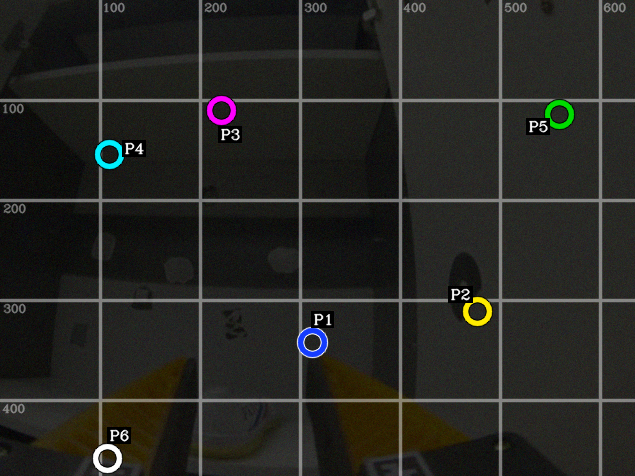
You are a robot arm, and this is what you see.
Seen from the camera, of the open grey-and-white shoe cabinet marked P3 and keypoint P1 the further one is keypoint P1.
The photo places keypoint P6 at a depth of 69 mm.
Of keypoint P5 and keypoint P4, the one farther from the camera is keypoint P4.
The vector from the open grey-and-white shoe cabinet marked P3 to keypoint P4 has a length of 256 mm.
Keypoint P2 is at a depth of 208 mm.
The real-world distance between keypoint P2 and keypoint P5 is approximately 127 mm.
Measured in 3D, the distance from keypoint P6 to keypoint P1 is 513 mm.
